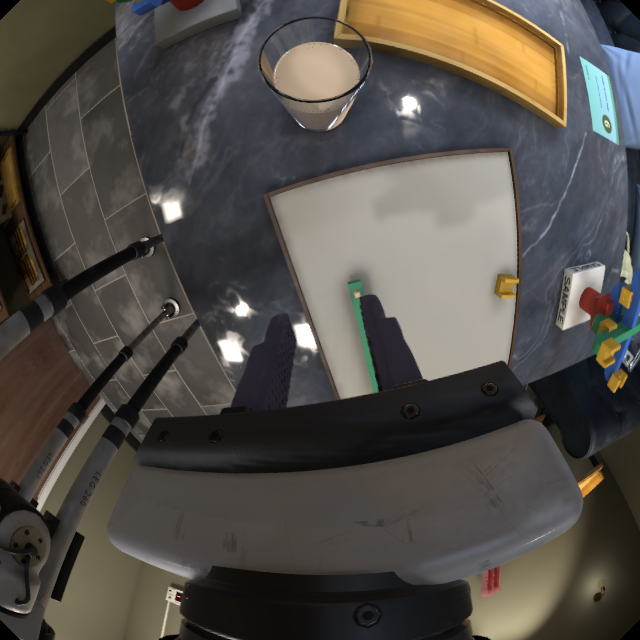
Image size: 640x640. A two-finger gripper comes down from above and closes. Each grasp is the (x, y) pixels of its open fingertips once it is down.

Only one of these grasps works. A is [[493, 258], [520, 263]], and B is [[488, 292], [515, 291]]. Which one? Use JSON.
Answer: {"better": "B", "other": "misses"}

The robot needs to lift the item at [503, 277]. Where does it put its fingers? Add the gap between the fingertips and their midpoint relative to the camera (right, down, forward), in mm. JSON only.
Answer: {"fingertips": [[491, 284], [515, 285]], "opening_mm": 48, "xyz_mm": [262, -50, 311]}

